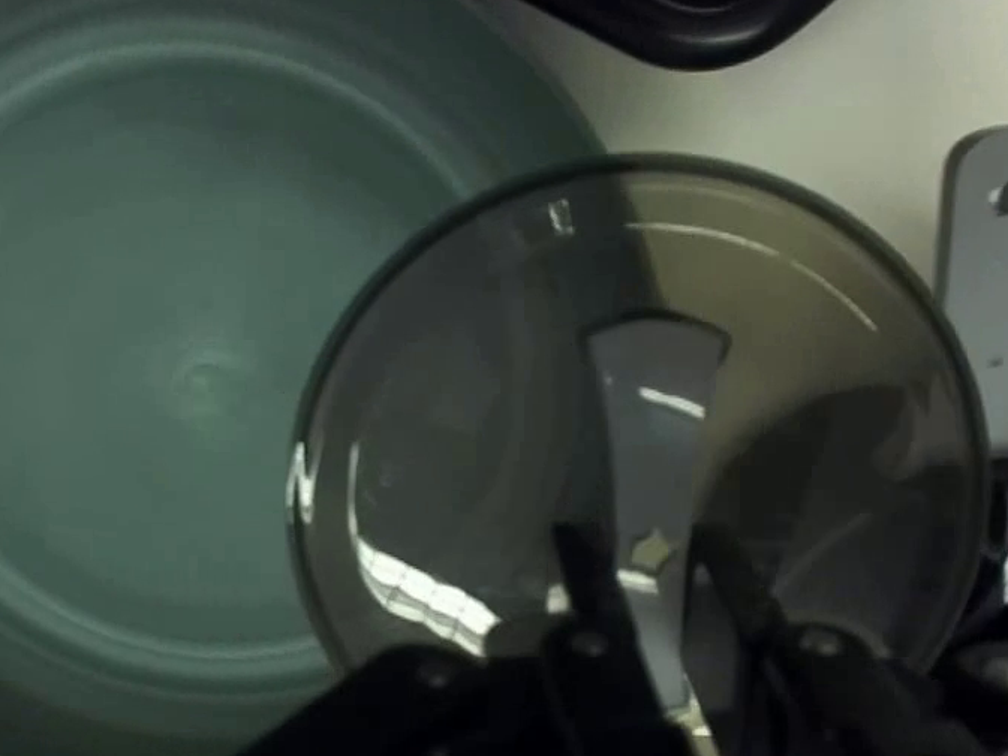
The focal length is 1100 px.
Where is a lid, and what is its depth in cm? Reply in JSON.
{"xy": [644, 358], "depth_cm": 16.5}
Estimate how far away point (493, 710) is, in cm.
12.3
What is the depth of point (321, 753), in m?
0.106
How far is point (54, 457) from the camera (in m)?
0.326
